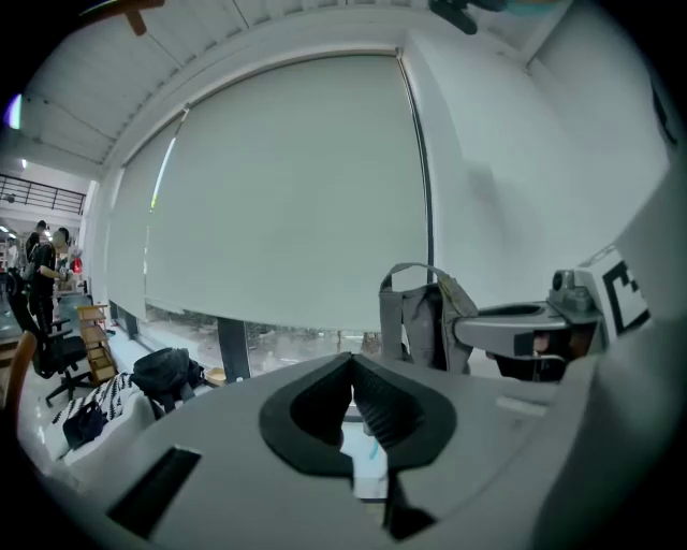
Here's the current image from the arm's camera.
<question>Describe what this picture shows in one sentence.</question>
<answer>A fisheye view past a gripper's black fingers shows a bright indoor space with a large window covering, bags, a wheeled office chair and people standing off to the left.</answer>
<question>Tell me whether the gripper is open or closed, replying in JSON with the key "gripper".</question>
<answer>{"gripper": "closed"}</answer>
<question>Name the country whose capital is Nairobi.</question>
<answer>Kenya</answer>
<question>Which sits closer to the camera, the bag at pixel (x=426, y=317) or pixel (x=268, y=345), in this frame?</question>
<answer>the bag at pixel (x=426, y=317)</answer>
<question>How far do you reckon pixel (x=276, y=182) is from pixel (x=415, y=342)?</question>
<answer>about 0.734 m</answer>
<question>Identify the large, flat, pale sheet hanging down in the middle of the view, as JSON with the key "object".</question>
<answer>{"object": "roller blind"}</answer>
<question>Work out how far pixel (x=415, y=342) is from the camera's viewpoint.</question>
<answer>about 0.175 m</answer>
